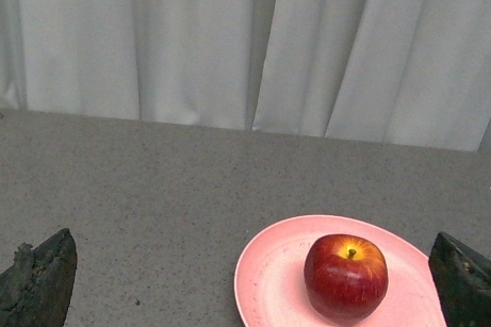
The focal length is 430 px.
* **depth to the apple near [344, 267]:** 383 millimetres
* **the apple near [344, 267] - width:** 74 millimetres
